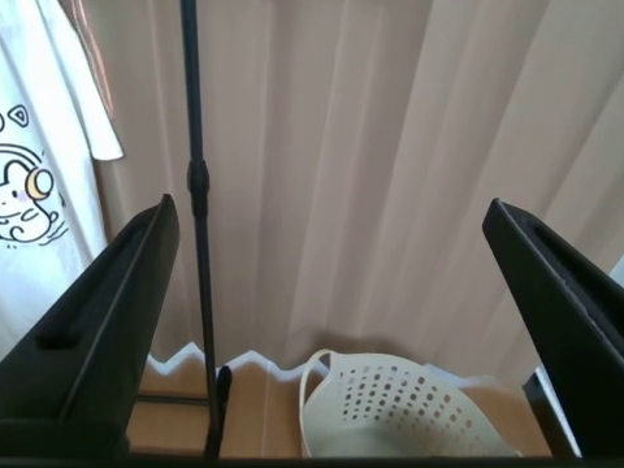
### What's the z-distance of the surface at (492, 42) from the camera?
74.9 cm

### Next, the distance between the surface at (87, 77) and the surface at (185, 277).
59.3 cm

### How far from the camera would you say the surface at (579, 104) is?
83.0 cm

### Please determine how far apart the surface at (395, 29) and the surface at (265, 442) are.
108.5 cm

